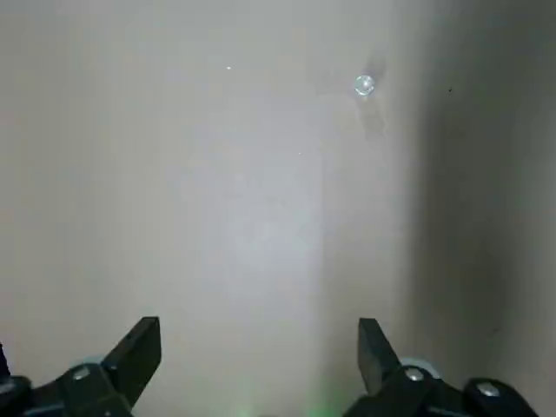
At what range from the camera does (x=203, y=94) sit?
54.5 cm

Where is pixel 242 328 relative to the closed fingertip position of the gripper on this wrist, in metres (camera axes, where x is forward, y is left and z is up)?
(0.496, 0.063, -0.173)

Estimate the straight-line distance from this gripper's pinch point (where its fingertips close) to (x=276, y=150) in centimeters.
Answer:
42.0

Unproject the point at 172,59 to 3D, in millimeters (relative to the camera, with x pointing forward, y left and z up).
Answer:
(540, 173, 248)

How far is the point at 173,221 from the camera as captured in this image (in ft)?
2.024

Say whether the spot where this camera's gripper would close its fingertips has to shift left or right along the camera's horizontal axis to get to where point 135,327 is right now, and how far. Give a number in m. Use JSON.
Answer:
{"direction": "left", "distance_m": 0.047}

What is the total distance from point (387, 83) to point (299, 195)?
0.215 m

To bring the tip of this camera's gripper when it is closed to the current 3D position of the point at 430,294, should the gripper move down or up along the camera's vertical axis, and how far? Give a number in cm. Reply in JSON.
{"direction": "down", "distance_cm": 8.7}

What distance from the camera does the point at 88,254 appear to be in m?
0.671

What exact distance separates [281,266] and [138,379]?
485mm

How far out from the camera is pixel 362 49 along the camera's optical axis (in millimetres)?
485

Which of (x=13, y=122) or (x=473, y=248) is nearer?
(x=473, y=248)

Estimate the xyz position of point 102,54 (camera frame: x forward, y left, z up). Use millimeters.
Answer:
(561, 298, 267)

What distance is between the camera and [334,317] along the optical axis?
23.98 inches

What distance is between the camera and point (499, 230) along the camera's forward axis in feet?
1.697

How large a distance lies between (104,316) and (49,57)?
1.658ft

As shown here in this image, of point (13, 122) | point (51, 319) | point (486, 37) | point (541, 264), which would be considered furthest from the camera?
point (51, 319)

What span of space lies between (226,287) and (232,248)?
8.1cm

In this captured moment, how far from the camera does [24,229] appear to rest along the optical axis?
68.6 centimetres

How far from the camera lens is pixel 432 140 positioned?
1.641ft

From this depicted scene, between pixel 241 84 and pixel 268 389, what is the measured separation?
58.1 cm

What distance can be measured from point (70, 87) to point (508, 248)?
0.778 meters

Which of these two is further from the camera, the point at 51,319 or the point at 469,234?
the point at 51,319

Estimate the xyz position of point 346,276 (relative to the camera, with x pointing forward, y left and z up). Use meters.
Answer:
(0.585, -0.116, -0.110)

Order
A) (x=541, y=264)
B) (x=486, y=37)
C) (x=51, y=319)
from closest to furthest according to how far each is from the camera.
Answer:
(x=486, y=37), (x=541, y=264), (x=51, y=319)

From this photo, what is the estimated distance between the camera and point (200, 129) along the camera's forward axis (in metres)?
0.562
